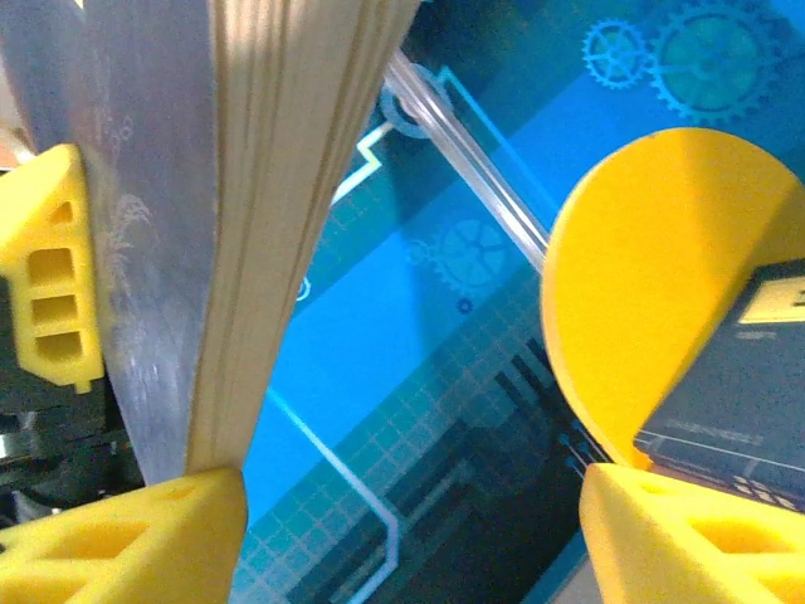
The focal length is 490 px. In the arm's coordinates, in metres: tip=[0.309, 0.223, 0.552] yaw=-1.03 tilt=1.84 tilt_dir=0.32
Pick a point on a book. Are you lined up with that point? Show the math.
Book: pixel (727, 427)
Going straight down, the gripper lands at: (411, 490)
Offset right in the image ≈ 0.088 m
Offset up in the image ≈ 0.117 m
Image right, in the arm's axes = (cos(yaw), sin(yaw)) = (cos(-1.03), sin(-1.03)) = (0.515, -0.857)
Image up, in the arm's axes = (-sin(yaw), cos(yaw)) = (0.857, 0.515)
Move = offset right * image right + offset up * image up = 0.088 * (0.515, -0.857) + 0.117 * (0.857, 0.515) = (0.146, -0.015) m
New position = tip + move = (0.309, 0.223) + (0.146, -0.015) = (0.455, 0.208) m
Distance to move = sqrt(0.146^2 + (-0.015)^2) = 0.147 m
Lined up (within 0.02 m)? 0.147 >= 0.02, so no
